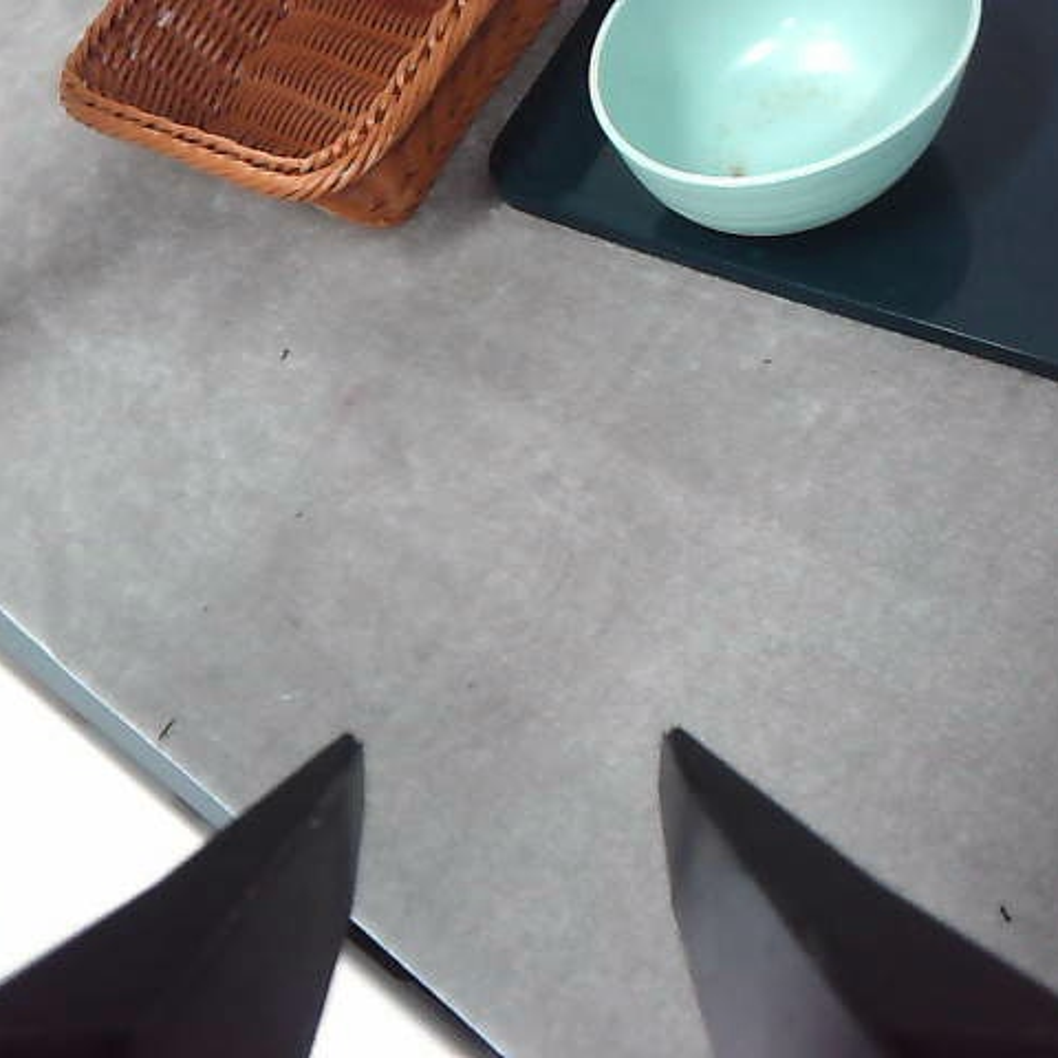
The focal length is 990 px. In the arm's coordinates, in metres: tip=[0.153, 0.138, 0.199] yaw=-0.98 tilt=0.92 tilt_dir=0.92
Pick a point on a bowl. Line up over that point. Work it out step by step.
Bowl: pixel (765, 115)
Where the gripper would land: (758, 922)
Error right in the picture ≈ 0.035 m
Error up in the picture ≈ 0.277 m
Picture right, in the arm's axes = (cos(yaw), sin(yaw)) = (cos(-0.98), sin(-0.98)) = (0.557, -0.830)
Picture up, in the arm's axes = (-sin(yaw), cos(yaw)) = (0.830, 0.557)
Move = error right · picture right + error up · picture up = 0.035 · (0.557, -0.830) + 0.277 · (0.830, 0.557) = (0.249, 0.125) m
New position = tip + move = (0.153, 0.138) + (0.249, 0.125) = (0.402, 0.263) m
Length of the move = √(0.249² + 0.125²) = 0.279 m
Already lined up (within 0.02 m)? 0.279 ≥ 0.02, so no
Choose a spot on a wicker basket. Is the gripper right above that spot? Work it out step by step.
Wicker basket: pixel (336, 104)
Where the gripper would land: (758, 922)
Error right in the picture ≈ -0.148 m
Error up in the picture ≈ 0.350 m
Picture right, in the arm's axes = (cos(yaw), sin(yaw)) = (cos(-0.98), sin(-0.98)) = (0.557, -0.830)
Picture up, in the arm's axes = (-sin(yaw), cos(yaw)) = (0.830, 0.557)
Move = error right · picture right + error up · picture up = -0.148 · (0.557, -0.830) + 0.350 · (0.830, 0.557) = (0.208, 0.318) m
New position = tip + move = (0.153, 0.138) + (0.208, 0.318) = (0.361, 0.456) m
Length of the move = √(0.208² + 0.318²) = 0.380 m
Lined up (within 0.02 m)? 0.380 ≥ 0.02, so no
